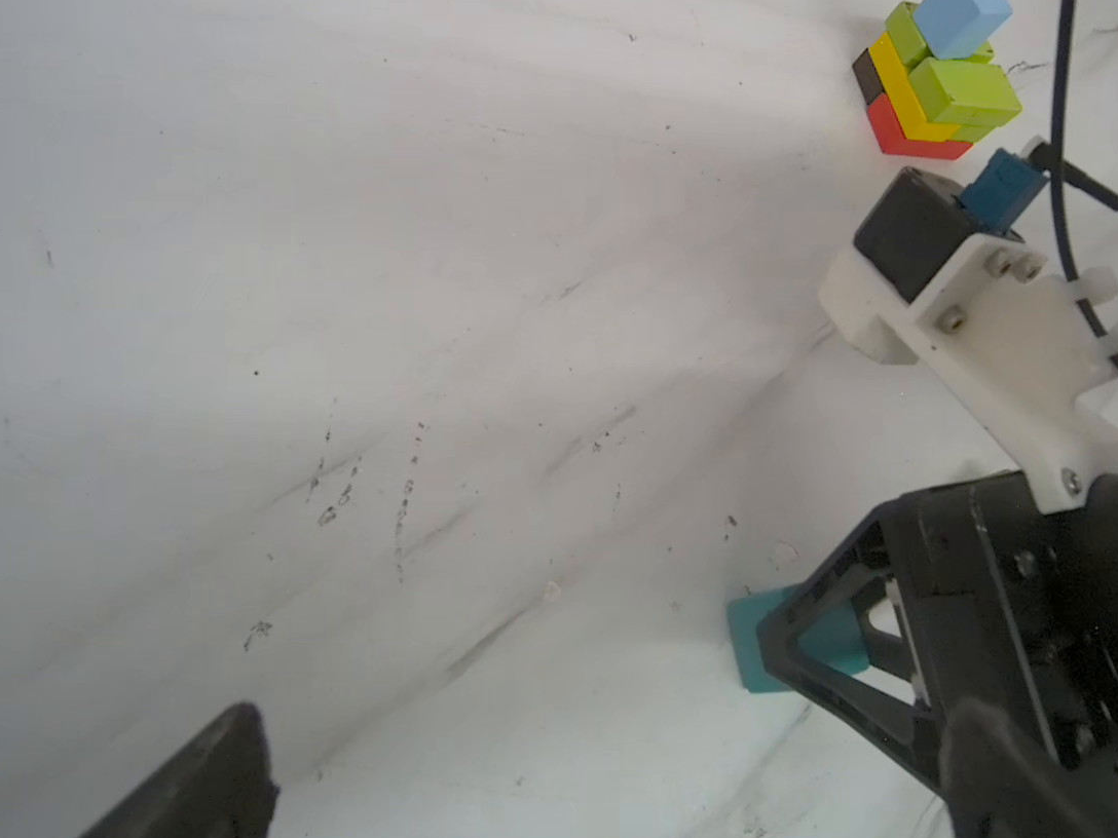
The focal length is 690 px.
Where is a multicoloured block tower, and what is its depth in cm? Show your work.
Position in the image: (938, 91)
Edge pixels: (897, 5), (985, 134)
Apparent size = sqrt((985 - 897)^2 + (134 - 5)^2) = 156 px
Physical size ≈ 8.2 cm
Distance = focal length * physical size / apparent size = 690 * 8.2 / 156 = 36.3 cm
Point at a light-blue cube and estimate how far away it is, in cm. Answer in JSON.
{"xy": [965, 5], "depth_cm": 35.0}
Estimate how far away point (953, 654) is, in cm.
14.7
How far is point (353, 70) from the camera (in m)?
0.281
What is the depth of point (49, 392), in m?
0.199
